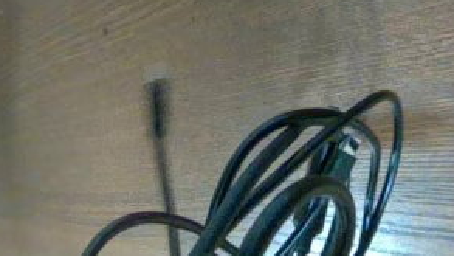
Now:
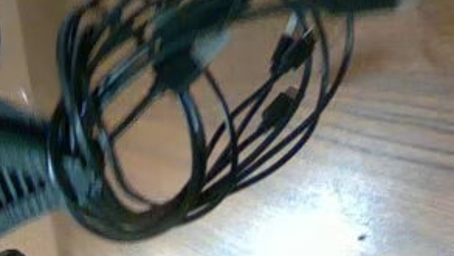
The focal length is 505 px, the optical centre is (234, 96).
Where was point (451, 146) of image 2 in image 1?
out of view
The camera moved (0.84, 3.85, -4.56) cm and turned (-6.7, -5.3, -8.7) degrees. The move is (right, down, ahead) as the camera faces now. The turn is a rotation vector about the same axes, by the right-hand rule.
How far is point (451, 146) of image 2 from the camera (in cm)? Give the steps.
Match in image 1: out of view, so can't triangulate
Depth by eye ≈ 25.4 cm
